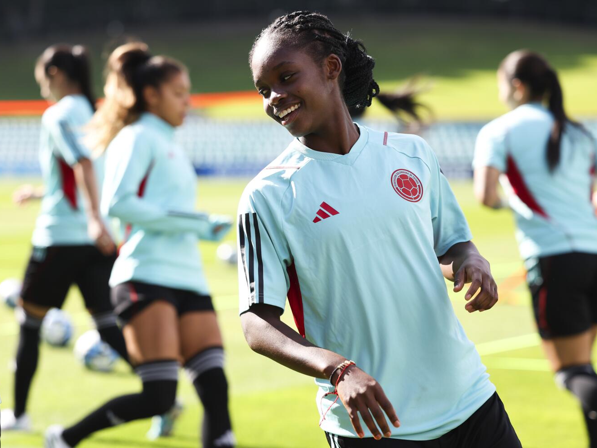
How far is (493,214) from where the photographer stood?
128ft

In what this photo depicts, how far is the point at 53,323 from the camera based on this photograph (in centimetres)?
1708

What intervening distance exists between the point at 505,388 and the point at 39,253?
3487mm

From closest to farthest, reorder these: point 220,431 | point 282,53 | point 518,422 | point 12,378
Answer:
1. point 282,53
2. point 220,431
3. point 518,422
4. point 12,378

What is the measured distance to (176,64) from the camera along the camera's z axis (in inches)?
440

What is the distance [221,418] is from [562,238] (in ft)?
7.41

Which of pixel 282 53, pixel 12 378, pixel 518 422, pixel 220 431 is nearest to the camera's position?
pixel 282 53

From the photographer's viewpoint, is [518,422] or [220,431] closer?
[220,431]

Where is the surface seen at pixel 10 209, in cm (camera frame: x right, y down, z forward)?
(-642, -32, 4346)

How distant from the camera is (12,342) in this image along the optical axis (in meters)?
17.5

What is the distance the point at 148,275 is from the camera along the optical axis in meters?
10.1

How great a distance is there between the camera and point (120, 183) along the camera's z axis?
10.3 metres

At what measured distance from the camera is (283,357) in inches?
214

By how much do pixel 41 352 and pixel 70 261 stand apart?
4282 mm

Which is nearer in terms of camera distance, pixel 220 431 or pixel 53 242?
pixel 220 431

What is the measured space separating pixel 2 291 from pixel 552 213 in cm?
1103

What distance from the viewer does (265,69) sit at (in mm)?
5781

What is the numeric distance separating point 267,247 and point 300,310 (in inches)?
12.8

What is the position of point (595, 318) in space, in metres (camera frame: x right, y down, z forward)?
(1.64, 0.52, 10.80)

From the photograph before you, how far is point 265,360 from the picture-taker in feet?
52.5

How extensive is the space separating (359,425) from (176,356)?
4966 millimetres

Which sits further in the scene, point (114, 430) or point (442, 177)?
point (114, 430)

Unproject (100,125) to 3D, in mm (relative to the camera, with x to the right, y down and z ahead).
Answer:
(-1159, -574, 11423)
